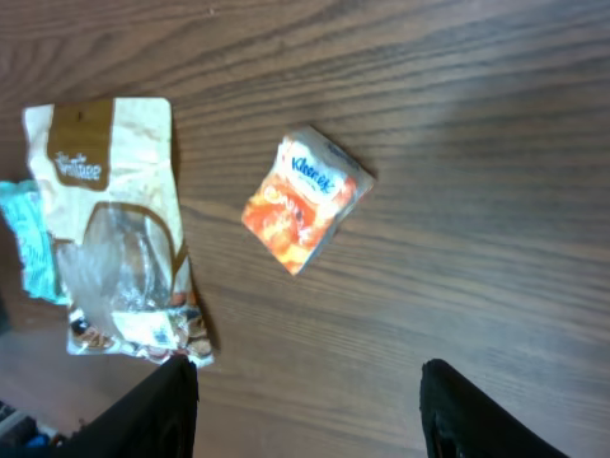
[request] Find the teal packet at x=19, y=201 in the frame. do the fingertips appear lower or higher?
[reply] Lower
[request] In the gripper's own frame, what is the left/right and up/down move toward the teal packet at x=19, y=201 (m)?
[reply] Left by 0.286 metres, then down by 0.068 metres
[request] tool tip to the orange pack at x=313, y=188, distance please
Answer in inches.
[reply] 5.5 inches
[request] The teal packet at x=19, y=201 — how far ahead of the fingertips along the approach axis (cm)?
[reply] 28.8 centimetres
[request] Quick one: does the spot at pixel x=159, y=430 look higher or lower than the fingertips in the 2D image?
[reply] Lower
